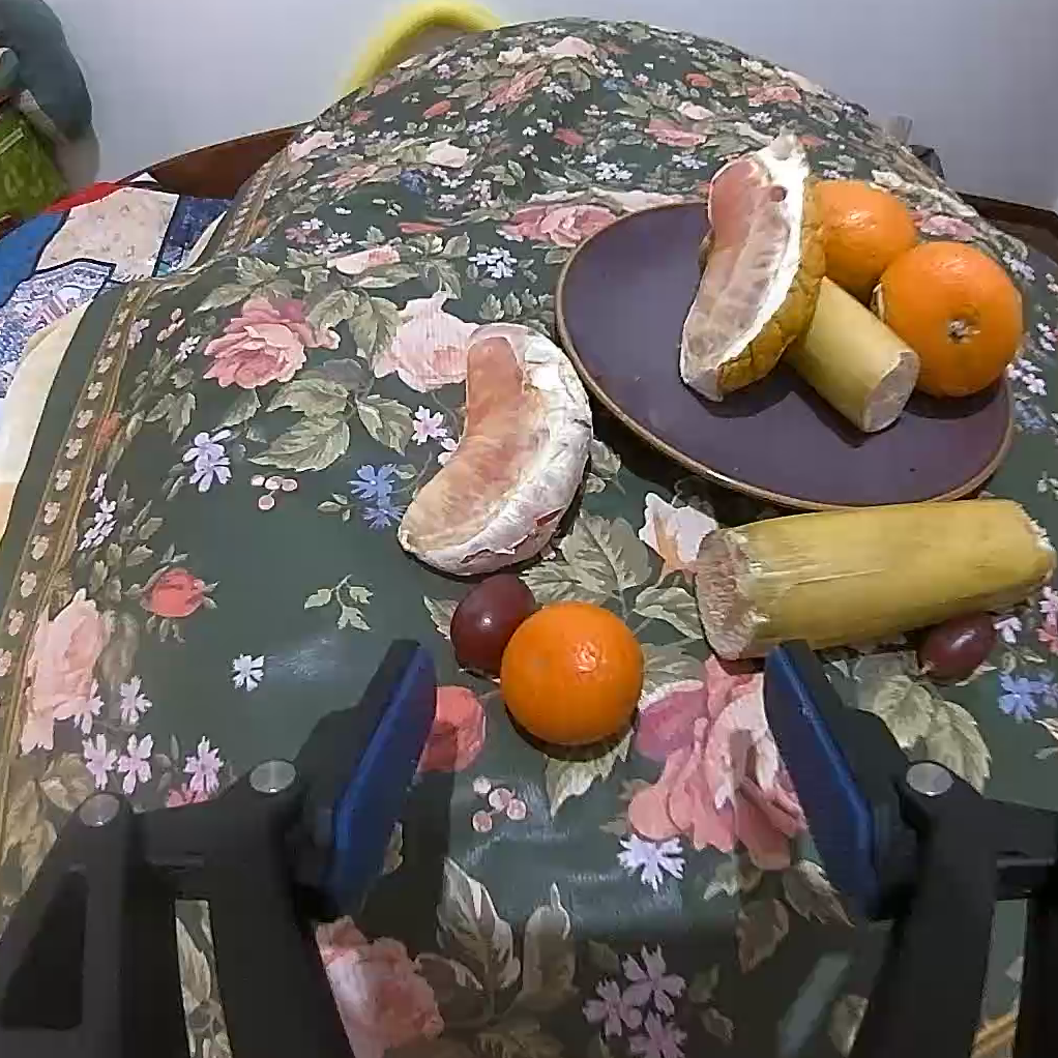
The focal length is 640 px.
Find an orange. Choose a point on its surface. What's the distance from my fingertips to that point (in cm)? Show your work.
Where the fingertips would meet: pixel (600, 655), depth ≈ 13.1 cm
Orange: pixel (570, 672), depth ≈ 13.3 cm
Forward = object depth - fingertip depth = 13.3 - 13.1 = 0.2 cm
Right of the fingertips ≈ -0.6 cm
Down from the fingertips ≈ 0.4 cm
Total distance = √(forward² + right² + down²) = √(0.2² + (-0.6)² + 0.4²) = 0.7 cm
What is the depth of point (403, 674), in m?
0.100
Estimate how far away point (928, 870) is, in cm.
5.6
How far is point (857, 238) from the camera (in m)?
0.233
